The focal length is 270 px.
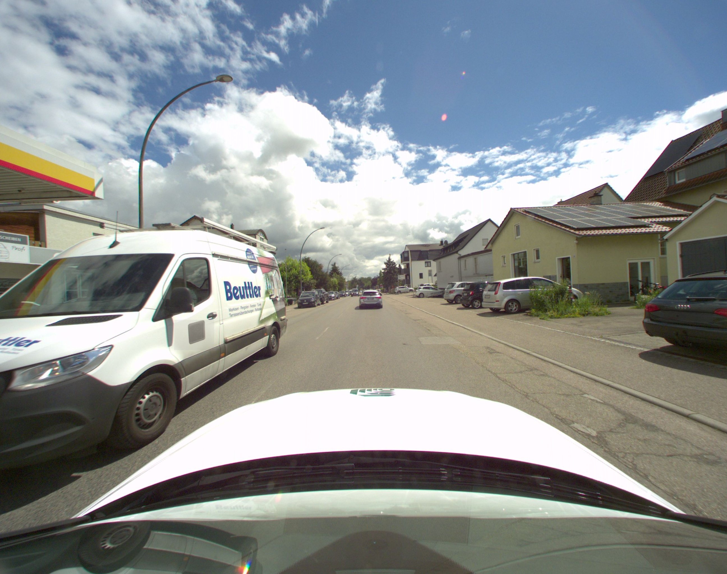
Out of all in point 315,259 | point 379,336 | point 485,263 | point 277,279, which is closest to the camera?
point 277,279

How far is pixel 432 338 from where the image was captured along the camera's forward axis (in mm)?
7859

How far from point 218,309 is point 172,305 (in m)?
0.85

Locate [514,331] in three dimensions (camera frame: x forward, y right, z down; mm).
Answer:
(8212, 4405, 1380)

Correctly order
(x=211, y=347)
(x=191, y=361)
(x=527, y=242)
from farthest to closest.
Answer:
(x=527, y=242)
(x=211, y=347)
(x=191, y=361)

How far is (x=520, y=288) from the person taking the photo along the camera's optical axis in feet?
39.8

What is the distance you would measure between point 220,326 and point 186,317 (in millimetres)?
735

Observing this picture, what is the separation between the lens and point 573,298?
10574mm

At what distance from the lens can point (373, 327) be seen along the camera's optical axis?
10614mm

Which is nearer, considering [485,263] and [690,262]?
[690,262]

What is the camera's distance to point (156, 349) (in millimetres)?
2964

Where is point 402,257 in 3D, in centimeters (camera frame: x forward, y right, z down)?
(7225, 895, -722)

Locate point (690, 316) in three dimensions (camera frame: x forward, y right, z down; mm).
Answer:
(4548, 5385, 516)

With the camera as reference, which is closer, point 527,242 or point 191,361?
point 191,361

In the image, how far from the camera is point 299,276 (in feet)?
134

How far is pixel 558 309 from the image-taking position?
10.4 meters

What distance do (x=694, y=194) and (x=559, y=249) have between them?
11.6 m

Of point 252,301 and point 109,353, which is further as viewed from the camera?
point 252,301

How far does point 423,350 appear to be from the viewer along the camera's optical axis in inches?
256

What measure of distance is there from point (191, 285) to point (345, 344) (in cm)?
445

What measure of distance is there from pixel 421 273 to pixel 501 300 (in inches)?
2204

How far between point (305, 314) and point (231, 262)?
13297 mm

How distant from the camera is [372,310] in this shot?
19.3 meters
